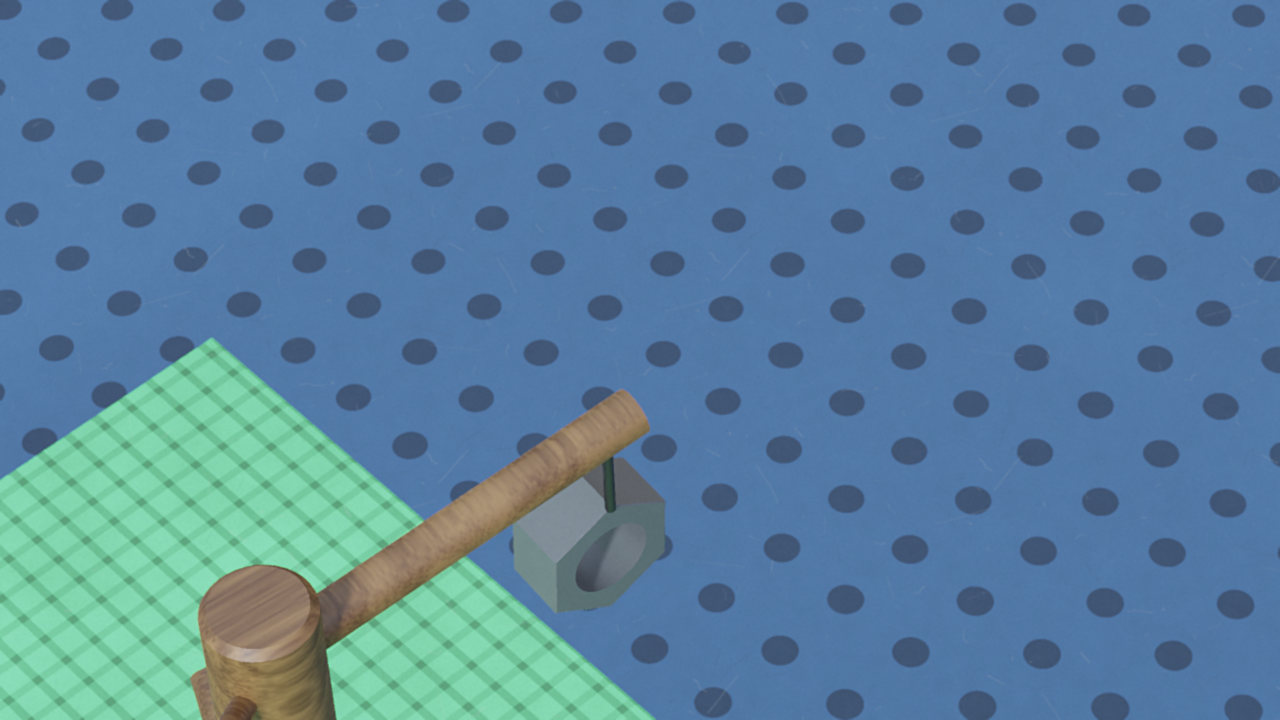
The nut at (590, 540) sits 3.0 ft from the camera.
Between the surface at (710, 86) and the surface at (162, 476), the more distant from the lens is the surface at (710, 86).
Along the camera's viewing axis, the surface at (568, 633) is 7.7 ft out.
